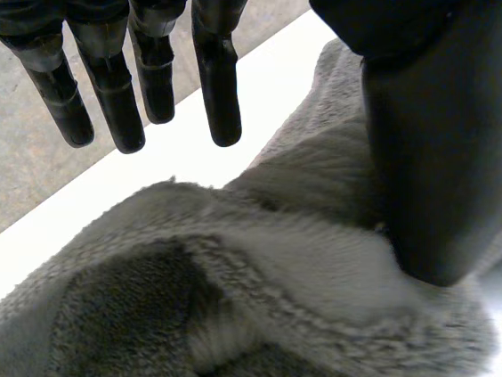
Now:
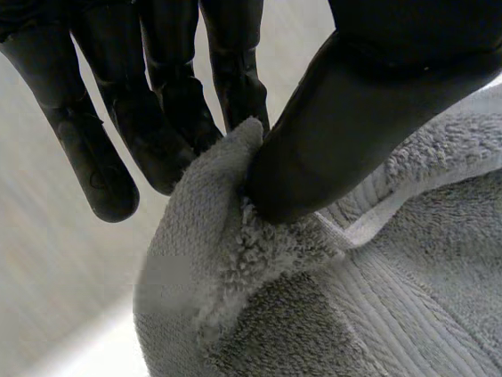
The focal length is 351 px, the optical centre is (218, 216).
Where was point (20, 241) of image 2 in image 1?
out of view
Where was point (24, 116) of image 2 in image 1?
out of view
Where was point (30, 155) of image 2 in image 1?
out of view
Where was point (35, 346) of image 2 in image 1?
[0, 189]
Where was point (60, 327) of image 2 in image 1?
[23, 173]
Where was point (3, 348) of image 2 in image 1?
out of view
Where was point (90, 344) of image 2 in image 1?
[57, 192]
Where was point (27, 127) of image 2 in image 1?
out of view
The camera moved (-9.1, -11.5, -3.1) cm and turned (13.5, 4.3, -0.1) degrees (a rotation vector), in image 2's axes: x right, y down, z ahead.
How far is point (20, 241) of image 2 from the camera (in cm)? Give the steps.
Same point in image 1: out of view, so can't triangulate
Estimated depth ≈ 50.1 cm
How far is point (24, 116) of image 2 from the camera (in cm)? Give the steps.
Same point in image 1: out of view, so can't triangulate
Estimated depth ≈ 49.2 cm
